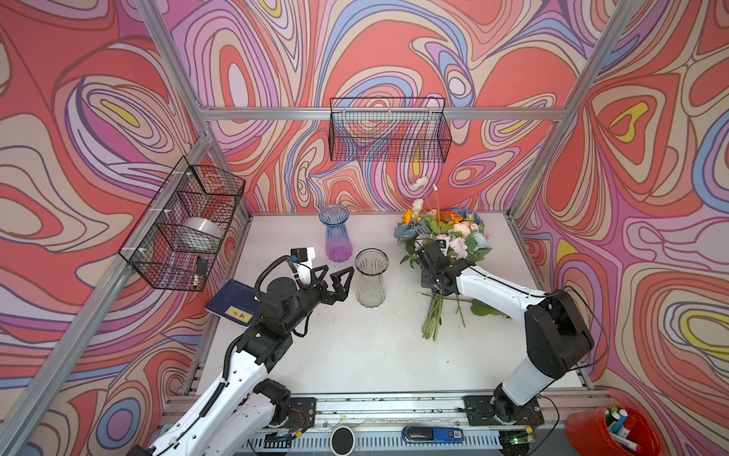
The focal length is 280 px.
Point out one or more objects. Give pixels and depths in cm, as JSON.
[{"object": "white tape roll", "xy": [202, 234], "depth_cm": 71.2}, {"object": "red pen cup", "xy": [615, 429], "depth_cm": 66.5}, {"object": "round black speaker", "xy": [342, 439], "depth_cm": 66.3}, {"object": "aluminium base rail", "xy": [379, 422], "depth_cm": 73.5}, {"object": "blue black device", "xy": [414, 434], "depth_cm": 66.5}]
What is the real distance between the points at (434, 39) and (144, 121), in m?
0.817
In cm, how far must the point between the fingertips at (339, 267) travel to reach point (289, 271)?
15.0
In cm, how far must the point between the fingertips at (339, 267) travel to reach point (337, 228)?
23.6
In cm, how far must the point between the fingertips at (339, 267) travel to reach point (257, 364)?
29.8
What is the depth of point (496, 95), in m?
0.919
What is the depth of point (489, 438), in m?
0.714
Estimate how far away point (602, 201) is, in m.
0.802
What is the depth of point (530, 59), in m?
0.835
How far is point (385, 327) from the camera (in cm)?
90.8
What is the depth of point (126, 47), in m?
0.667
